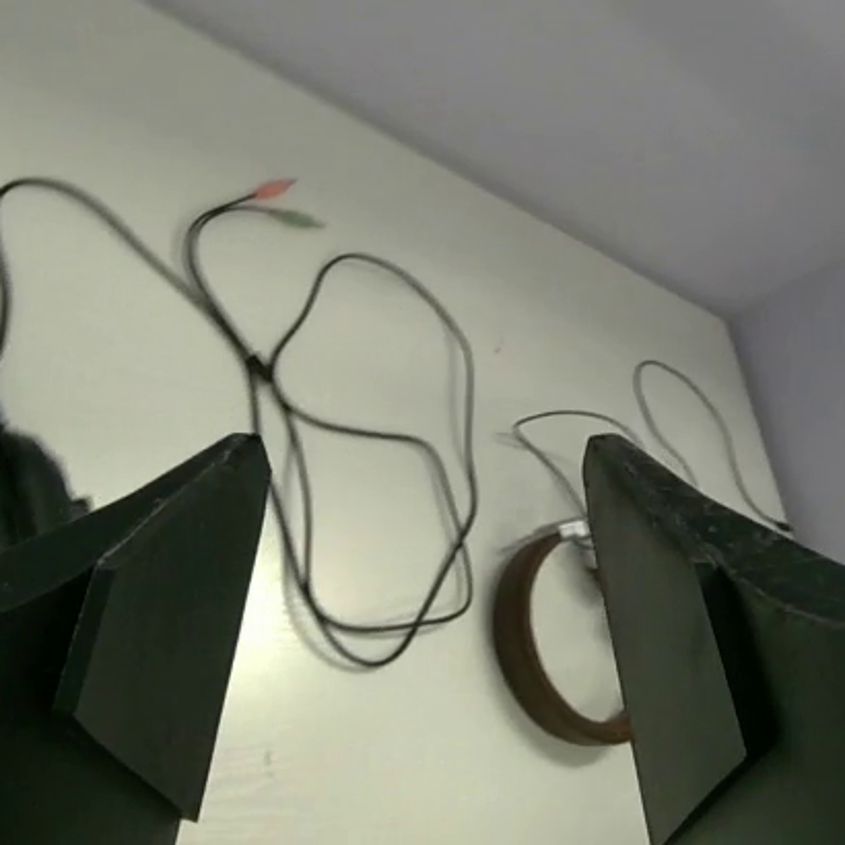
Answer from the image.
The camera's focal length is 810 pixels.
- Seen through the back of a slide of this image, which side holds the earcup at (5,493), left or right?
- Right.
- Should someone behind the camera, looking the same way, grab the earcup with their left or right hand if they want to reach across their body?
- Right.
